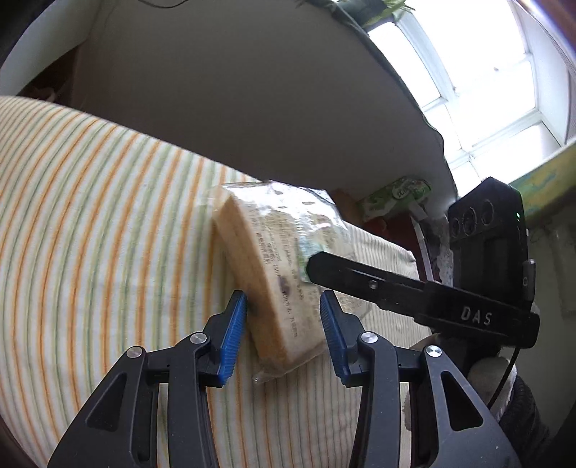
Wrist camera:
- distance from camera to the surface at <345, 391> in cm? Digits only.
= 16.1
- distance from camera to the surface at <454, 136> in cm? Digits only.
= 118.5
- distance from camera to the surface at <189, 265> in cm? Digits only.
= 12.4
